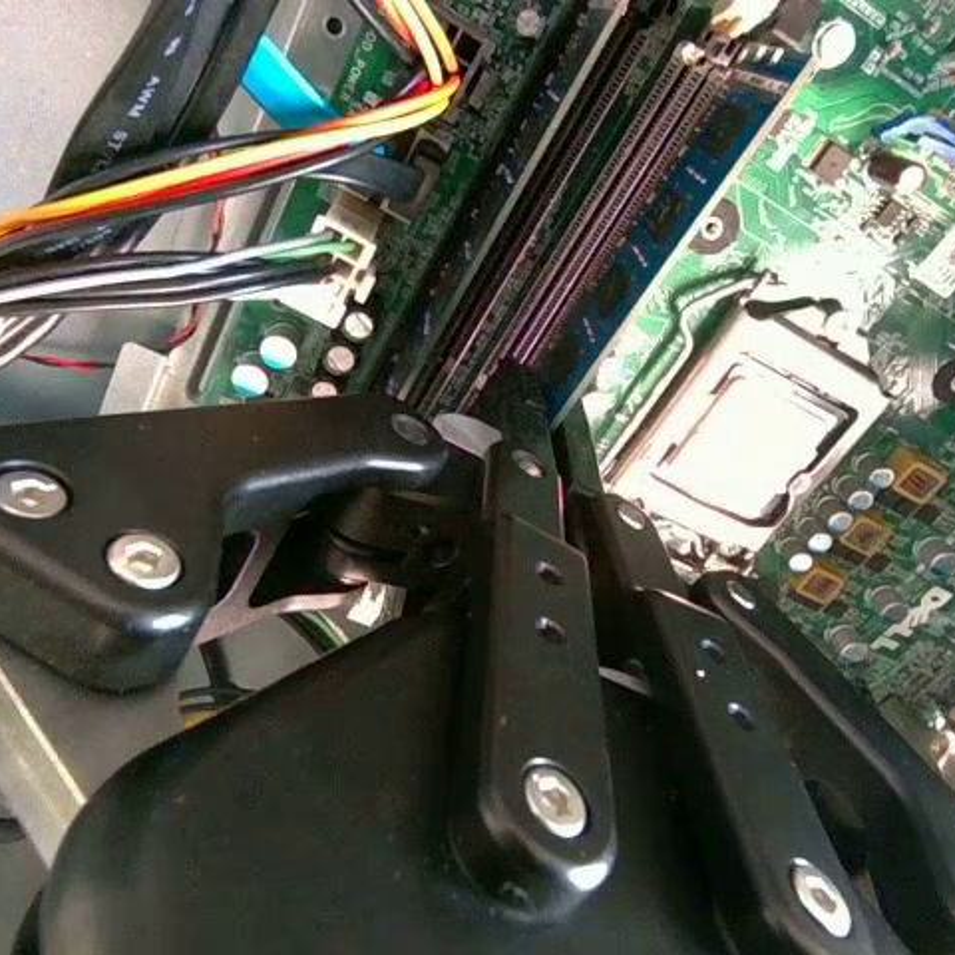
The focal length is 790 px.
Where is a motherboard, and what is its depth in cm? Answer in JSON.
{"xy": [810, 287], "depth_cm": 17.2}
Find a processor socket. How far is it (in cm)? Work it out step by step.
Position in the image: (764, 416)
Opposite edges: (672, 521), (825, 343)
Apparent size = √((825 - 672)² + (521 - 343)²) = 235 px
Real size ≈ 5.5 cm
Distance from the camera = focal length · real size / apparent size = 790 · 5.5 / 235 = 18.5 cm
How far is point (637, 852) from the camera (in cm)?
7.3
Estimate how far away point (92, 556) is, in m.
0.071
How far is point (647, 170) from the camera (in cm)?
15.3
